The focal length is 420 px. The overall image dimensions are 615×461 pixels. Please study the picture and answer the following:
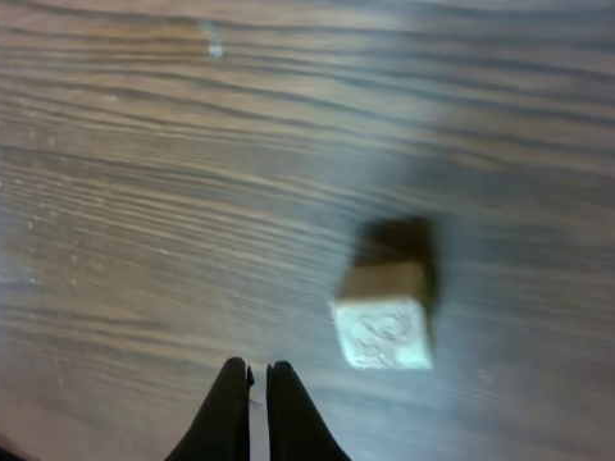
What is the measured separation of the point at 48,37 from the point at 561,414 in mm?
274

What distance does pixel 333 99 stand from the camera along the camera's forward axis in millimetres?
154

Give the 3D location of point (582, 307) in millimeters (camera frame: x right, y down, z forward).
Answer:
(98, 28, 158)

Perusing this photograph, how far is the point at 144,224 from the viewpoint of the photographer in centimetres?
20.4

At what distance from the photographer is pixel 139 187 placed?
0.20 metres

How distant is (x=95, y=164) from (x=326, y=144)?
11.8 cm

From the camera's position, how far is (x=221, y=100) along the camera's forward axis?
166 millimetres

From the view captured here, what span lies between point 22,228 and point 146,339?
10.1cm

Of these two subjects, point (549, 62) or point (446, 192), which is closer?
point (549, 62)

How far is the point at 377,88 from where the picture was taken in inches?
5.84

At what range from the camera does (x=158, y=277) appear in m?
0.21

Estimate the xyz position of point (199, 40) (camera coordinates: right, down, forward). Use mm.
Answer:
(-43, -75, 159)

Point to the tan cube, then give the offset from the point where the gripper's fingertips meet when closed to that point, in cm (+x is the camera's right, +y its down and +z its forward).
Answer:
(383,329), offset (3.6, 0.1, 5.6)

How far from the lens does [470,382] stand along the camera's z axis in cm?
18.3

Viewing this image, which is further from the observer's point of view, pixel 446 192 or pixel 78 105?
pixel 78 105

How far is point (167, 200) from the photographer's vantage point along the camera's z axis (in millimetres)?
193

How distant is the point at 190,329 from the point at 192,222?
0.216ft

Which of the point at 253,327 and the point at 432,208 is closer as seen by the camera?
the point at 432,208
